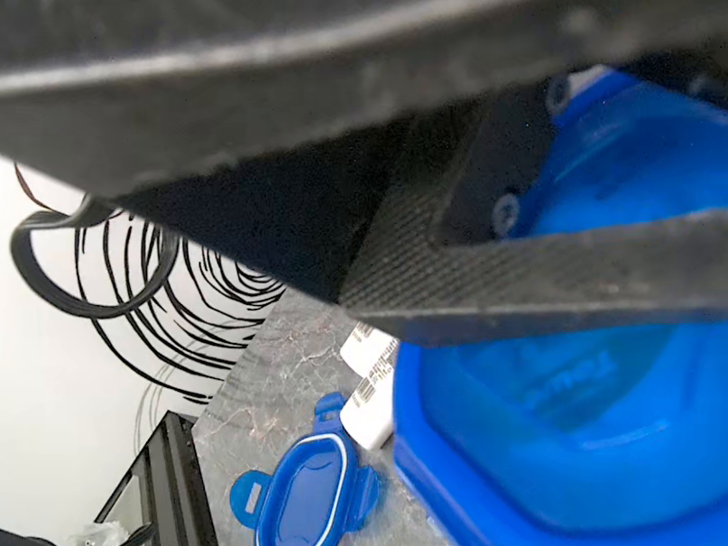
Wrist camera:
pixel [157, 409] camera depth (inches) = 24.7
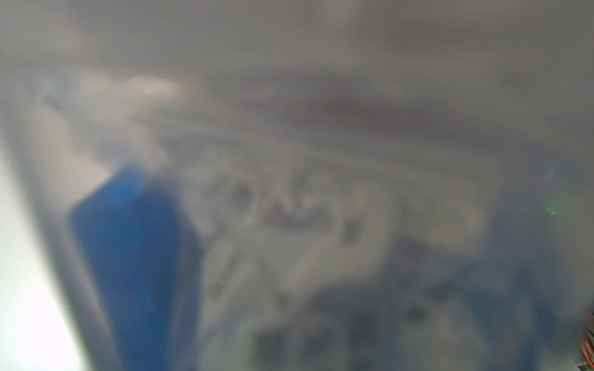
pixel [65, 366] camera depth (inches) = 26.3
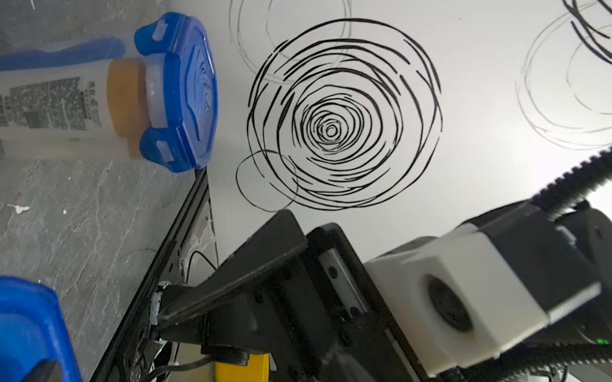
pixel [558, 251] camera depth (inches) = 6.4
